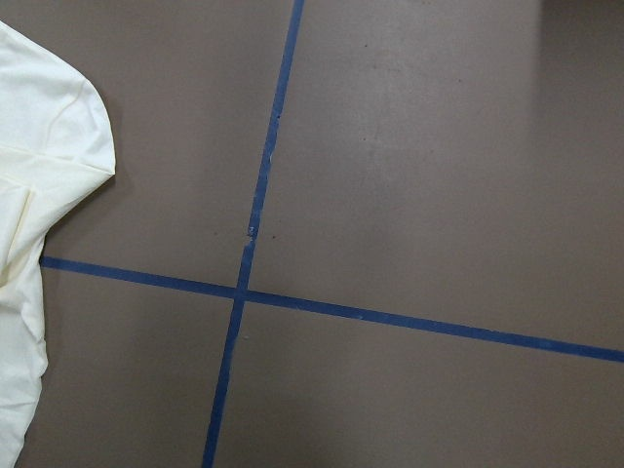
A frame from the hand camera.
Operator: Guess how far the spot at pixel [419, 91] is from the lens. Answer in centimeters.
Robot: 44.7 centimeters
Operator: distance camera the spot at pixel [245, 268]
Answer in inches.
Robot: 16.4 inches
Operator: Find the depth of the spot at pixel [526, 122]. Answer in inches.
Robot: 17.4 inches
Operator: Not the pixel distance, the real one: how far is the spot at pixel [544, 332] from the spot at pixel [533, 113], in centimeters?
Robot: 21.2 centimeters
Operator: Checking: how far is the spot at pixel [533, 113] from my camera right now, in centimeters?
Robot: 44.4 centimeters
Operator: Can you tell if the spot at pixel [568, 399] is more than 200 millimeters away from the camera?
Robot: yes
